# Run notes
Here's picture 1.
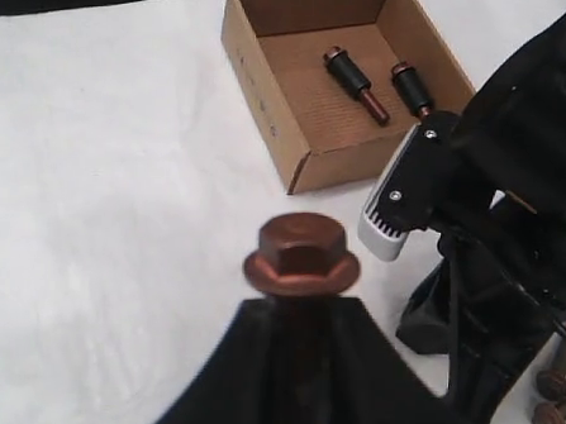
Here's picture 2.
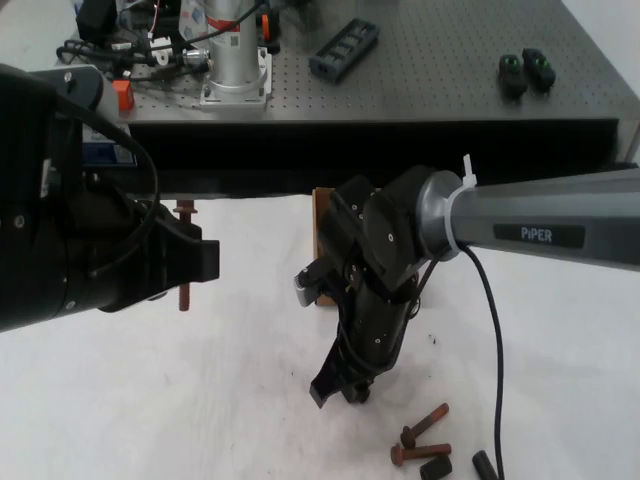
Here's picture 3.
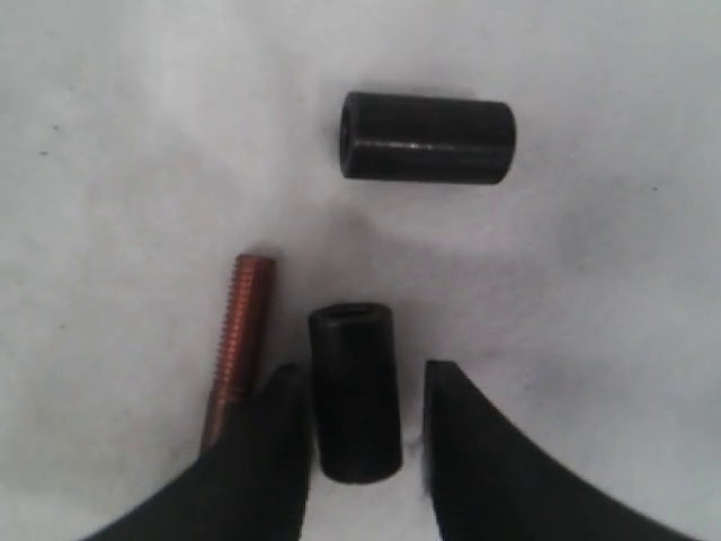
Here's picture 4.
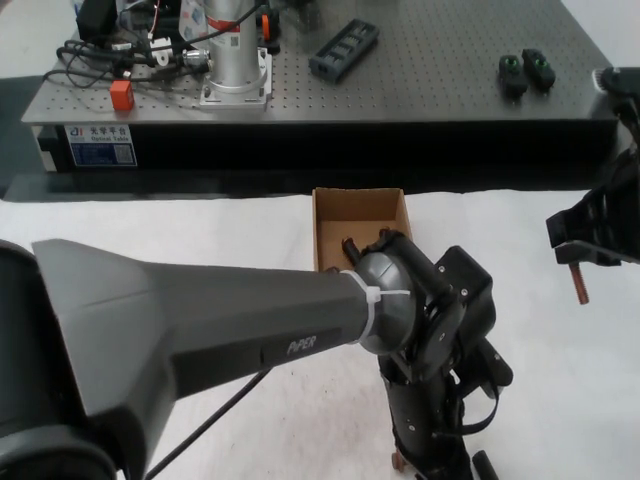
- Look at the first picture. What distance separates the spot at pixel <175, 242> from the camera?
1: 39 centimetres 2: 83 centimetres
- 1
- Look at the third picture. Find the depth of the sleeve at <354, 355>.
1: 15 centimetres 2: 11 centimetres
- 2
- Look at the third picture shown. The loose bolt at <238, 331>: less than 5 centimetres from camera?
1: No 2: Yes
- 1
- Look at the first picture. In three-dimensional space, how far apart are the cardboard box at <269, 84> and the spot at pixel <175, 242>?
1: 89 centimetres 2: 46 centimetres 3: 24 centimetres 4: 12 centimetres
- 4
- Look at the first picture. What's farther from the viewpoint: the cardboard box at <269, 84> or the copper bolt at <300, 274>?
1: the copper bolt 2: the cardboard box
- 2
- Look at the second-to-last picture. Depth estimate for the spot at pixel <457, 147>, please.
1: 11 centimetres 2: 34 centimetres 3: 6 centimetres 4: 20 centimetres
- 1
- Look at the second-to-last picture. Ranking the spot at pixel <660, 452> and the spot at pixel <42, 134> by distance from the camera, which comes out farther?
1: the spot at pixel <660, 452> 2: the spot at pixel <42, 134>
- 1
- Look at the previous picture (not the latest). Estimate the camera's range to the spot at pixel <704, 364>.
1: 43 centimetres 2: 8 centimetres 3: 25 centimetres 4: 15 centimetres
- 4
